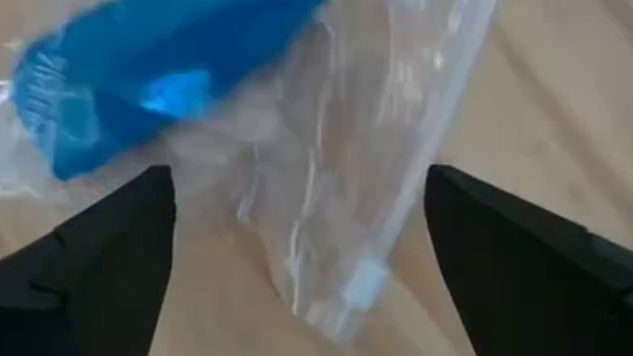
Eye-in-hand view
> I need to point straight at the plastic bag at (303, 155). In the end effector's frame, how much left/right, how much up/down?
right: 0.6 cm; down: 3.2 cm
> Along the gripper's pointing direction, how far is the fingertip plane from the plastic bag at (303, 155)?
approximately 8.2 cm
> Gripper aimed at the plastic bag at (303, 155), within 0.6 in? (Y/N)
N
